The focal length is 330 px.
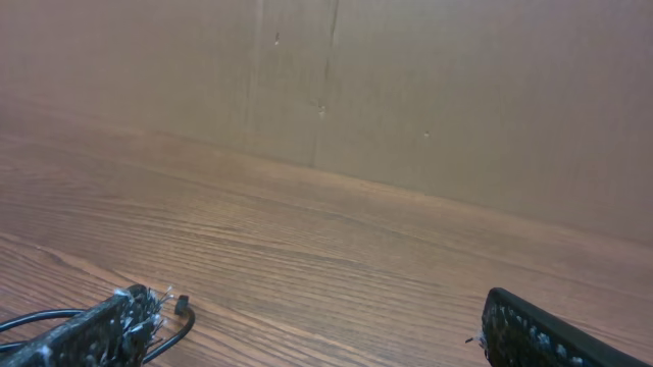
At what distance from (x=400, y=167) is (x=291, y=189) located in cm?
20.8

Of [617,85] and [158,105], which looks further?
[158,105]

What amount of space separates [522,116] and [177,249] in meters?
0.548

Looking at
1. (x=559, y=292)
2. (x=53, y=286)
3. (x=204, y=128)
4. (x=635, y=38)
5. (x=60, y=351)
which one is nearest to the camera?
(x=60, y=351)

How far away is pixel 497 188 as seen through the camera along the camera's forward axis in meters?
0.585

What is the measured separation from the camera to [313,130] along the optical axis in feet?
2.075

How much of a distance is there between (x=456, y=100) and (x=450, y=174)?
0.132 metres

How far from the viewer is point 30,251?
34.9 centimetres

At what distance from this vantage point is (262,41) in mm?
595

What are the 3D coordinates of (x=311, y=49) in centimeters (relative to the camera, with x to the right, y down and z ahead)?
(-2.1, -23.2, 58.0)

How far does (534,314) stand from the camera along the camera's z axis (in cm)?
7.5

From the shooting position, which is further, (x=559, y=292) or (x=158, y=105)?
(x=158, y=105)

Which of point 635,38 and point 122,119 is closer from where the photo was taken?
point 635,38

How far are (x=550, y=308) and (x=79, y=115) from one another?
947mm

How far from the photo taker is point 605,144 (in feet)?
1.700

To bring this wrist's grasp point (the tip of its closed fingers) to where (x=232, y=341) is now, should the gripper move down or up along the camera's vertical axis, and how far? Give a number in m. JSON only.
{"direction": "down", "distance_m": 0.104}

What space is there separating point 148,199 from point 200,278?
18.9 cm

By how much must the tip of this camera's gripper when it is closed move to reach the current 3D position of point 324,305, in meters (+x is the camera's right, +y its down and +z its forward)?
(0.002, 0.092, 0.244)

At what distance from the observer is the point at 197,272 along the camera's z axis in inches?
13.96

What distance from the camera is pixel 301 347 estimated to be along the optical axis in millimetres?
291

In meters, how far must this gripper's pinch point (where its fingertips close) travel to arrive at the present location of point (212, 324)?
0.246

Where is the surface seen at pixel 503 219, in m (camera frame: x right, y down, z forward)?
(0.309, 0.065, 0.565)

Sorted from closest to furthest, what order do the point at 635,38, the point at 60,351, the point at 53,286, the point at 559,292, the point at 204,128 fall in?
1. the point at 60,351
2. the point at 53,286
3. the point at 559,292
4. the point at 635,38
5. the point at 204,128

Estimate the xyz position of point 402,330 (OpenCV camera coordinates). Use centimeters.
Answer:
(7.7, 14.6, 32.2)

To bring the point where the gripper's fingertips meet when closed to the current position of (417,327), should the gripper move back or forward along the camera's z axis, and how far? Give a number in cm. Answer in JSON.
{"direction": "forward", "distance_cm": 23.2}

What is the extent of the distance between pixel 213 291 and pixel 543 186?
55.0 cm

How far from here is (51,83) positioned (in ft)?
2.450
